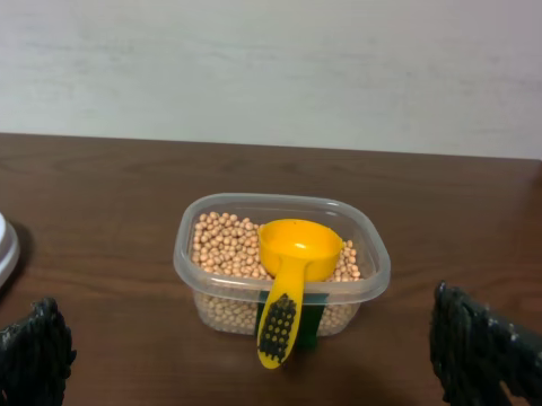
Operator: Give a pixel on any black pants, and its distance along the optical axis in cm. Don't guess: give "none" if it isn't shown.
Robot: none
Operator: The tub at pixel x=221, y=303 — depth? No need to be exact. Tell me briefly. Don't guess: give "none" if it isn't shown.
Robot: The camera is 26 cm from the tub at pixel x=221, y=303.
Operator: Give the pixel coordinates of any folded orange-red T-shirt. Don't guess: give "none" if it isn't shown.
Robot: none
